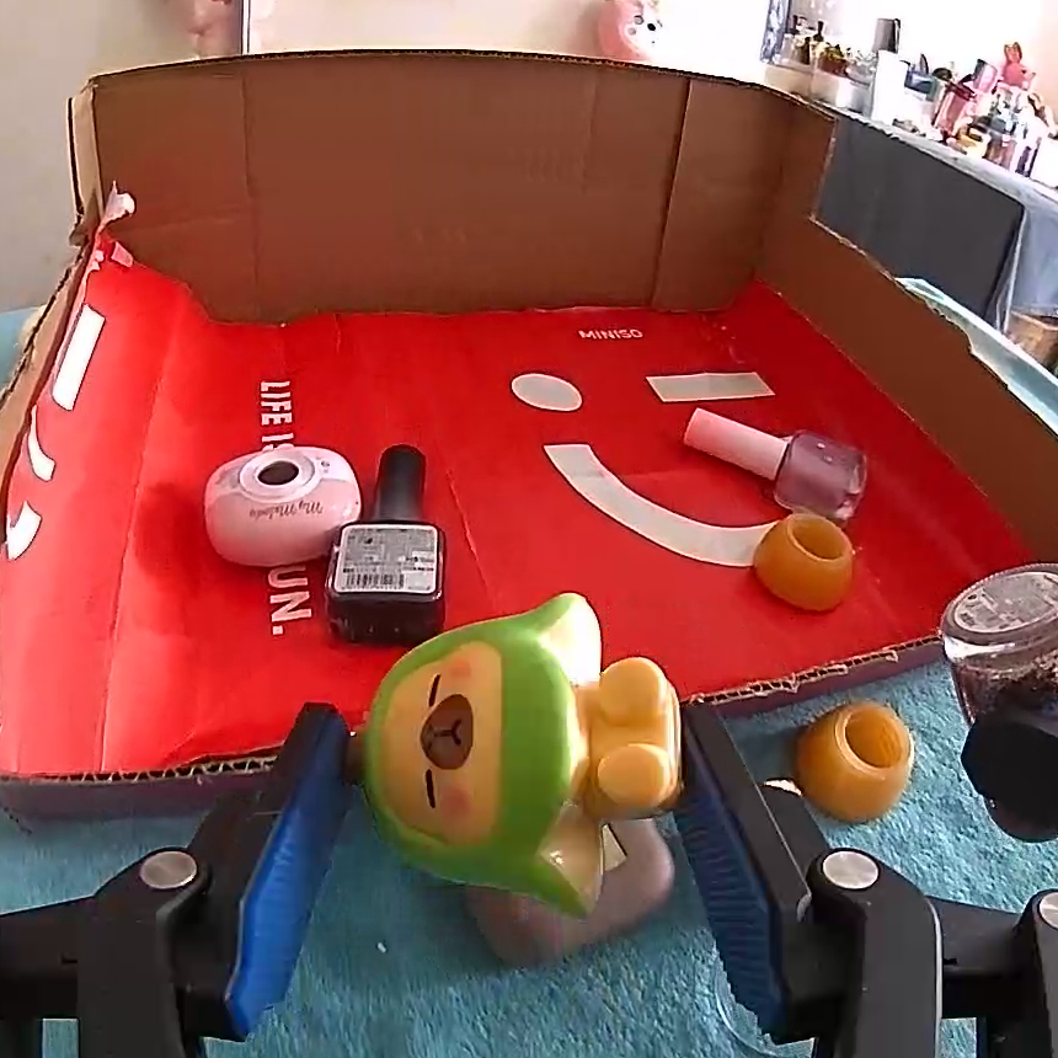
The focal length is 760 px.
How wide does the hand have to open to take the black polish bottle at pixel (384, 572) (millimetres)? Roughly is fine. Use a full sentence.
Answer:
Width-wise, the black polish bottle at pixel (384, 572) comes in at 33 mm.
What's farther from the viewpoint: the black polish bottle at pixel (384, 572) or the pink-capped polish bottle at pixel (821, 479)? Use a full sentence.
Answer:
Comparing how far the black polish bottle at pixel (384, 572) and the pink-capped polish bottle at pixel (821, 479) are from the camera, the farther is the pink-capped polish bottle.
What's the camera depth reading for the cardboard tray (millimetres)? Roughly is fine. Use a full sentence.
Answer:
Seen from the camera, the cardboard tray lies at a depth of 314 mm.
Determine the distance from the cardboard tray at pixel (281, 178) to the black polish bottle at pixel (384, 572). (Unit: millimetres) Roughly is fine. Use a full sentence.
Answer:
The 3D distance between the cardboard tray at pixel (281, 178) and the black polish bottle at pixel (384, 572) comes to 210 mm.
